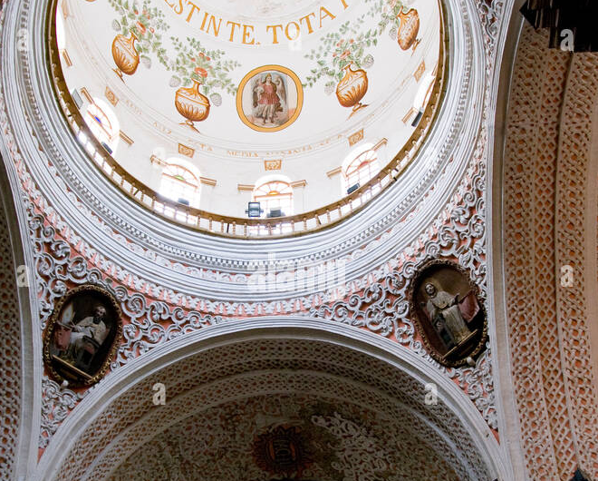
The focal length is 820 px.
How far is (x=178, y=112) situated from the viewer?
658 inches

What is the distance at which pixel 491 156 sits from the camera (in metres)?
11.2

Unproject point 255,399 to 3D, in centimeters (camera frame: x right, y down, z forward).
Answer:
(-71, 262, 1326)

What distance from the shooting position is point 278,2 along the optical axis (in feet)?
59.4

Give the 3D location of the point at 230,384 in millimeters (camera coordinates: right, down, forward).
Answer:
(-1100, 2309, 12959)

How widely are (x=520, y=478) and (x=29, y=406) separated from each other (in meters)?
6.68

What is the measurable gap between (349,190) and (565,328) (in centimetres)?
565

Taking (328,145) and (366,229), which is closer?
(366,229)

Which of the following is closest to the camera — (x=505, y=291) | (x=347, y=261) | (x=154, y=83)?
(x=505, y=291)

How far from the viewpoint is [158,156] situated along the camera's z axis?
16.0m

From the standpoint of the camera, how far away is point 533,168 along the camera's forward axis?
36.5ft

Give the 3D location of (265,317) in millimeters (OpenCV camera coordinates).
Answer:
(-532, 1203, 12707)

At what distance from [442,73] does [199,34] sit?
20.2 feet

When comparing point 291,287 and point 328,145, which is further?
point 328,145

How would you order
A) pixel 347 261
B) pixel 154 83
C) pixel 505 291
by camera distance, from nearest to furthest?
pixel 505 291
pixel 347 261
pixel 154 83

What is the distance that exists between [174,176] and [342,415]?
583 cm

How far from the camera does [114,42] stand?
1597cm

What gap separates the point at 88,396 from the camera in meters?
11.6

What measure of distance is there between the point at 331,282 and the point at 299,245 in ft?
4.50

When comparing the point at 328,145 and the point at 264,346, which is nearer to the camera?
the point at 264,346

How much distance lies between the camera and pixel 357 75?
55.0ft

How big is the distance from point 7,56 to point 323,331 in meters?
5.93

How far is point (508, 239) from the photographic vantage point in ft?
37.0
